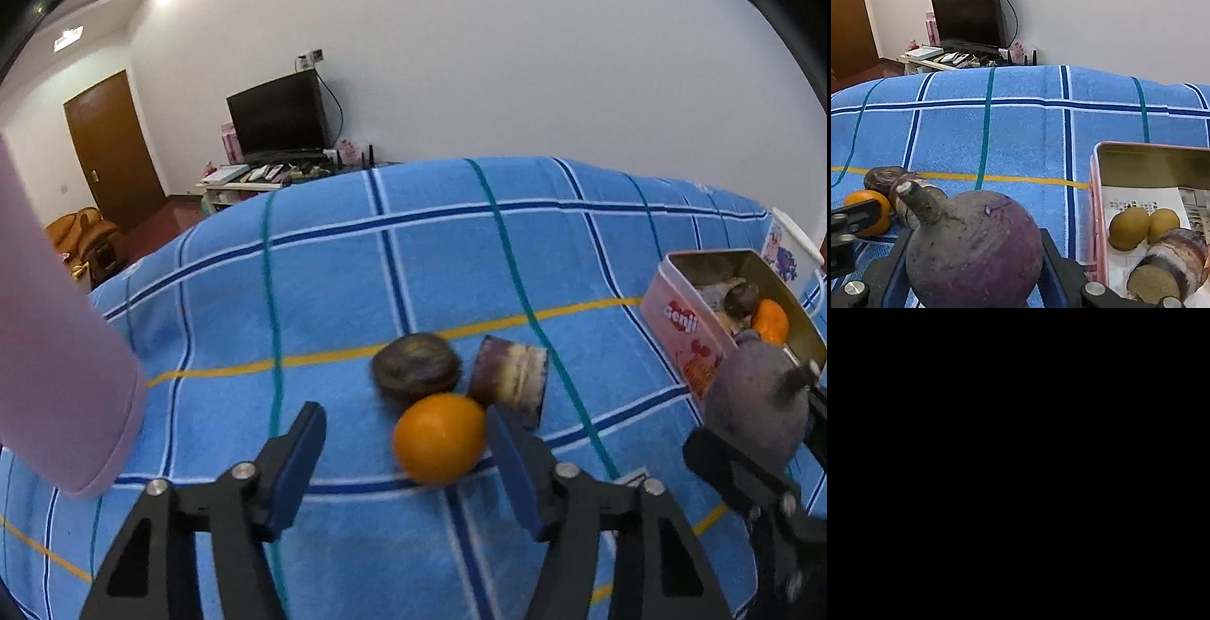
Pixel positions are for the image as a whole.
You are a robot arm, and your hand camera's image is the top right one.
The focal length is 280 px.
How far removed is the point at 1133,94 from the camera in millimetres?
258

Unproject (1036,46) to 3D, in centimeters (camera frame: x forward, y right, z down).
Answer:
(160.1, 11.7, -65.5)

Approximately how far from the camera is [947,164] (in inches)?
9.93

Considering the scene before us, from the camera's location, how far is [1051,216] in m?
0.203

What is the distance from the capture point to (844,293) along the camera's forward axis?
60 millimetres

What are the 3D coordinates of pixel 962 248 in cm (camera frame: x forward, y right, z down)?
(7.7, -1.7, 2.8)

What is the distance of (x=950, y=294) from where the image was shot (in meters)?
0.074

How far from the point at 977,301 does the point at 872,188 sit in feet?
0.549

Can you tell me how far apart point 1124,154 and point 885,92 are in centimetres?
27.3

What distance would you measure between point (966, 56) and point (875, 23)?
2.812 m

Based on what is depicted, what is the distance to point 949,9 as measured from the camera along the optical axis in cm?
179.3

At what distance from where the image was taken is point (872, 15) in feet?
11.324

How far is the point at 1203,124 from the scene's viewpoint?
236 mm

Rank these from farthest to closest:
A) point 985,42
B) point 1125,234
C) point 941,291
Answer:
point 985,42, point 1125,234, point 941,291

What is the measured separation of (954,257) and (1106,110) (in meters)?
0.221

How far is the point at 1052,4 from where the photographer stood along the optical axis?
4.477 feet

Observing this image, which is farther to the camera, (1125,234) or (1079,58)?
(1079,58)

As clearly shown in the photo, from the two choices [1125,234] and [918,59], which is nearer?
[1125,234]

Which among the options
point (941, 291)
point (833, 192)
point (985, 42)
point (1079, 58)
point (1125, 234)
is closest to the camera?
point (941, 291)

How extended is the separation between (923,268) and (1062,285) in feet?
0.145

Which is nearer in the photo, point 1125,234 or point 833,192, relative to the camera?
point 1125,234

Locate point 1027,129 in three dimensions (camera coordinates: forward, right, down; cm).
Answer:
(26.0, 0.7, -2.3)

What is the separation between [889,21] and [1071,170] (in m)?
3.795
